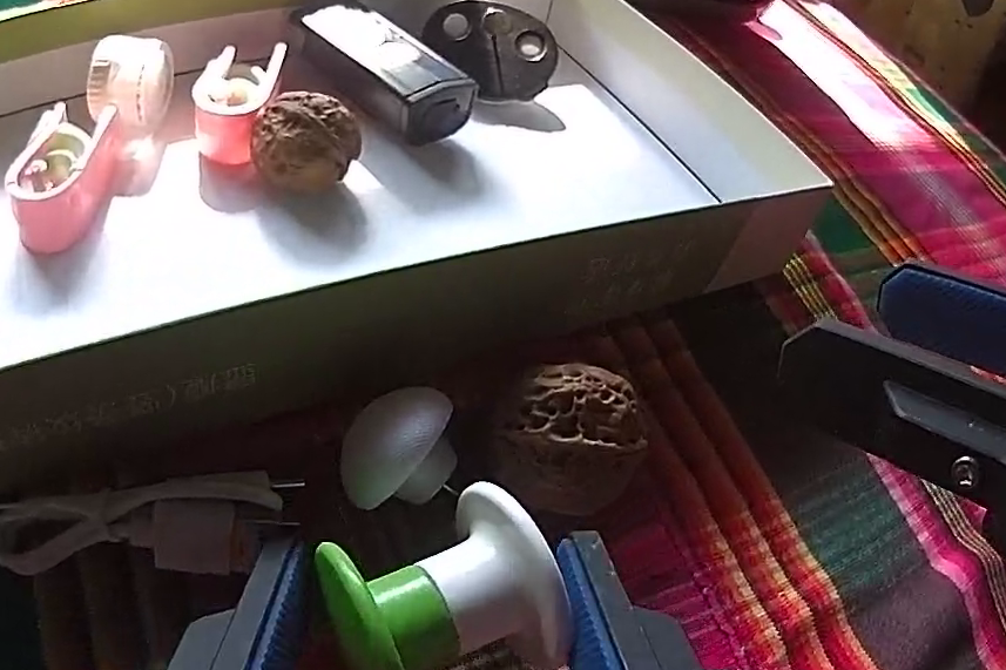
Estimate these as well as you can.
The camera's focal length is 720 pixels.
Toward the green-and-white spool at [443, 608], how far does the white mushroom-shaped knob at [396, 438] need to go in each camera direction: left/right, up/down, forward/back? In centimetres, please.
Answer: 0.8 cm right, then 2.3 cm down, then 2.2 cm back
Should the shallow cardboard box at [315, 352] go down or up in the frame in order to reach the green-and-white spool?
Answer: Down
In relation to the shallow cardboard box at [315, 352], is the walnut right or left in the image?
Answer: Right
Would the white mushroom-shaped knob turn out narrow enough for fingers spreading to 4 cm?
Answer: Yes
